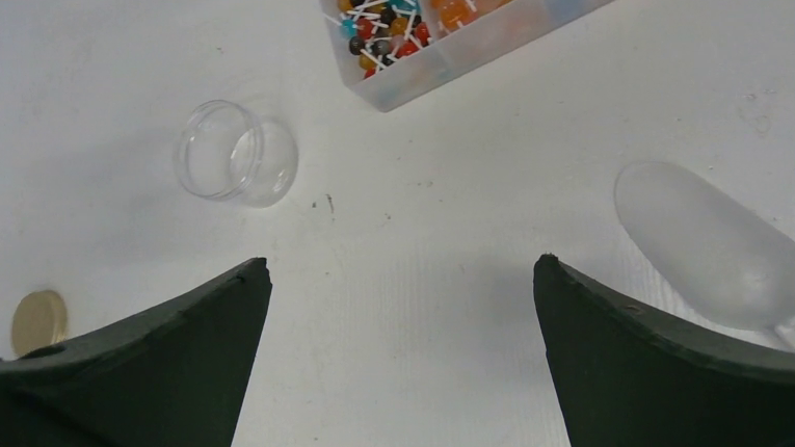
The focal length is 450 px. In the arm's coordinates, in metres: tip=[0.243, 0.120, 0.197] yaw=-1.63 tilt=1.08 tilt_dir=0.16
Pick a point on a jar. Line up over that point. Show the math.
Jar: pixel (235, 153)
Going straight down, the gripper lands at: (504, 274)
Error right in the picture ≈ -0.252 m
Error up in the picture ≈ 0.118 m
Picture right, in the arm's axes = (cos(yaw), sin(yaw)) = (cos(-1.63), sin(-1.63)) = (-0.059, -0.998)
Picture up, in the arm's axes = (-sin(yaw), cos(yaw)) = (0.998, -0.059)
Move = error right × picture right + error up × picture up = -0.252 × (-0.059, -0.998) + 0.118 × (0.998, -0.059) = (0.133, 0.245) m
Target = tip + move = (0.243, 0.120) + (0.133, 0.245) = (0.376, 0.365) m
Length of the move = √(0.133² + 0.245²) = 0.279 m
Lined up already (within 0.02 m)? 0.279 ≥ 0.02, so no
